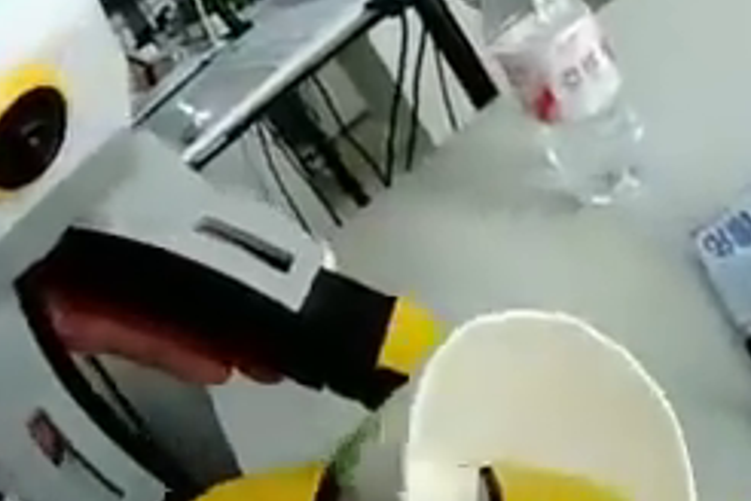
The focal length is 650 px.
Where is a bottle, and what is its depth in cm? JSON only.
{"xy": [538, 29], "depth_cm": 31.9}
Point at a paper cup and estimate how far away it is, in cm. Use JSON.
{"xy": [532, 389], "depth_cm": 11.6}
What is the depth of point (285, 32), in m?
0.60
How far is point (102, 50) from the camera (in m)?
0.12
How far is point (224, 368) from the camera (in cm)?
18.1
